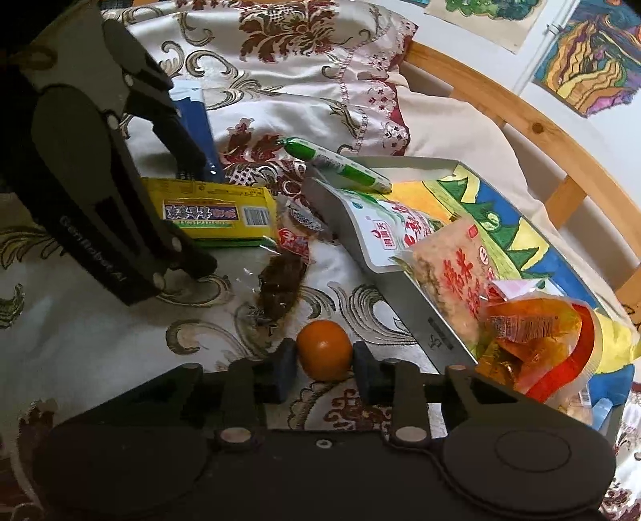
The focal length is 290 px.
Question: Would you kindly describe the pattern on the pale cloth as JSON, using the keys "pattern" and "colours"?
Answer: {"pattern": "swirling scrolls and floral motifs", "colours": ["dark red", "grey-beige"]}

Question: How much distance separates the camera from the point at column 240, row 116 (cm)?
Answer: 25 centimetres

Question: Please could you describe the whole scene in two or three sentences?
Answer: A patterned cloth is spread out in bright light, with several colourful packets lying on it and in an open box. Black robotic or gripper parts fill the foreground and the upper left, and a small orange ball-like item sits between the jaws. Behind them are a curved wooden rail and some colourful pictures on a white wall.

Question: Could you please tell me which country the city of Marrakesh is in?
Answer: Marrakesh is in Morocco.

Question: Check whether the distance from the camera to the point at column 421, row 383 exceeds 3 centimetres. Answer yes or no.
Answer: Yes

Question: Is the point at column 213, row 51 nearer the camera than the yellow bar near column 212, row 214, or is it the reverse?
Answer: The yellow bar near column 212, row 214

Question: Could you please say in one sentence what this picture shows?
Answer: A black gripper is closed around a small round orange object above a patterned cloth, with packaged items and a box nearby.

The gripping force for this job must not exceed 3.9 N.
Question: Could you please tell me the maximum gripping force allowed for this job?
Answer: 3.9 N

